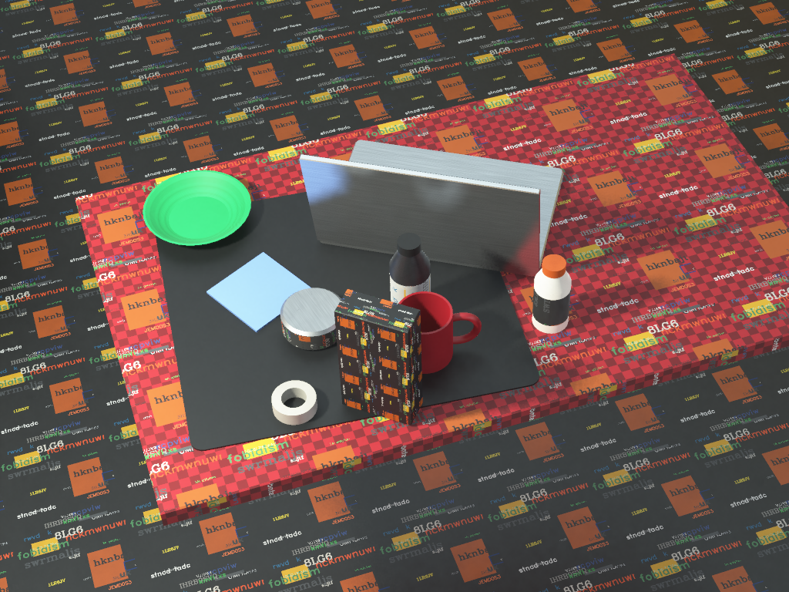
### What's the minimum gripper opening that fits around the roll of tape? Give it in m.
0.05 m

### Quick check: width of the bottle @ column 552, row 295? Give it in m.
0.05 m

